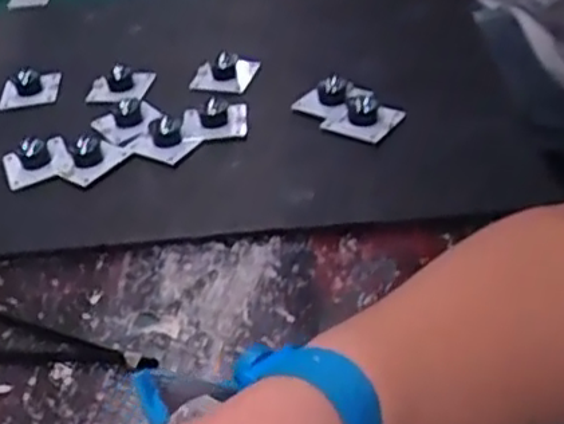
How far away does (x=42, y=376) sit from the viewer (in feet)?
1.340

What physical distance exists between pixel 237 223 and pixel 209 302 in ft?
0.211

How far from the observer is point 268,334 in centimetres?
41.7

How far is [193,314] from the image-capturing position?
1.415 feet

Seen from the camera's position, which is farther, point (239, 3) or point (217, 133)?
point (239, 3)

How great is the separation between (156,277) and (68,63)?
0.259 metres

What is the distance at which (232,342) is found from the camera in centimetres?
41.4

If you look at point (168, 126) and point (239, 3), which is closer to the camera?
point (168, 126)

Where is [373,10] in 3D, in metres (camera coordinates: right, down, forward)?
(0.085, -0.189, 0.752)

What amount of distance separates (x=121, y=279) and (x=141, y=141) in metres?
0.121

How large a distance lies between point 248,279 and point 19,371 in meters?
0.131

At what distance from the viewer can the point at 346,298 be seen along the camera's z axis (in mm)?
433

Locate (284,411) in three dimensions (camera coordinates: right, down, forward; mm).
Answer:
(1, 58, 234)

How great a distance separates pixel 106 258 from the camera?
473 millimetres

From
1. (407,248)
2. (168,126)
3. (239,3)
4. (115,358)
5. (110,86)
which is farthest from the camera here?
(239,3)

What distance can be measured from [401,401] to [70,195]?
0.977 feet

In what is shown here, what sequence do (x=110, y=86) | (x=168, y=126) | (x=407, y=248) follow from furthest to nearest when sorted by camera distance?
(x=110, y=86), (x=168, y=126), (x=407, y=248)

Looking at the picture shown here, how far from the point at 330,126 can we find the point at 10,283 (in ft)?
0.766

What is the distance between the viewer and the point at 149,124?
21.82 inches

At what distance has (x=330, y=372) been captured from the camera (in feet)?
0.820

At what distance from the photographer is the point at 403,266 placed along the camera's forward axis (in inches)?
17.69

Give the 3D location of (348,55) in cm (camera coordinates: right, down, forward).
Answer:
(6.8, -15.9, 81.6)

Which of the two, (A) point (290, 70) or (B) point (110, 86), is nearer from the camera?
(B) point (110, 86)
